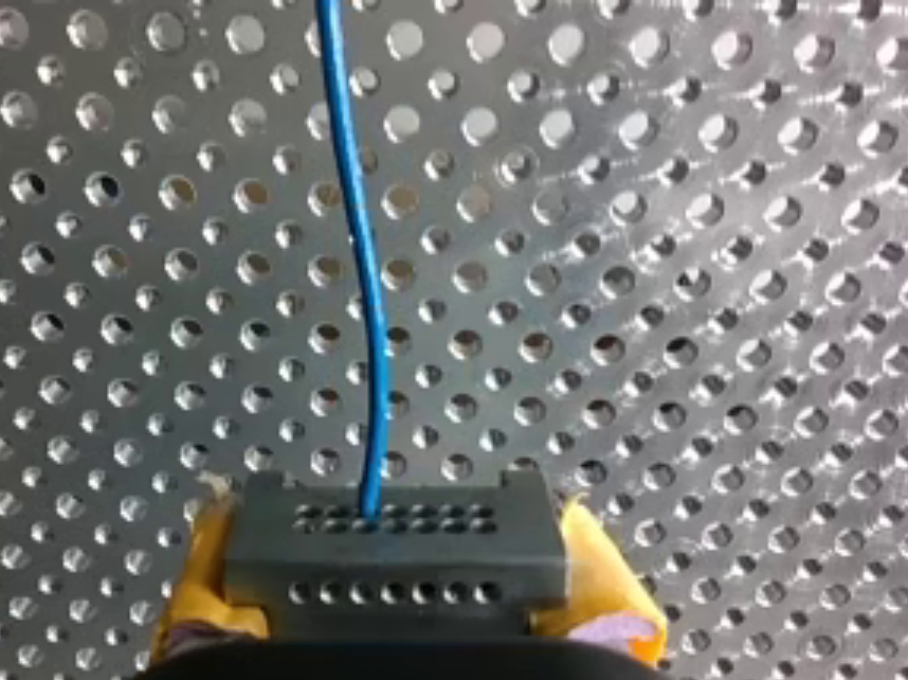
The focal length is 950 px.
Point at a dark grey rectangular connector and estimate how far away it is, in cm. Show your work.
Pixel: (442, 570)
Opposite edges: (226, 557), (563, 553)
Size in the image = sqrt((563 - 226)^2 + (557 - 553)^2) = 337 px
Physical size ≈ 4.1 cm
Depth = focal length * physical size / size in the image = 950 * 4.1 / 337 = 11.6 cm
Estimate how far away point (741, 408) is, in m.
0.28
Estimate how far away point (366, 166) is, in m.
0.26
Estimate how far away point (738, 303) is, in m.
0.26
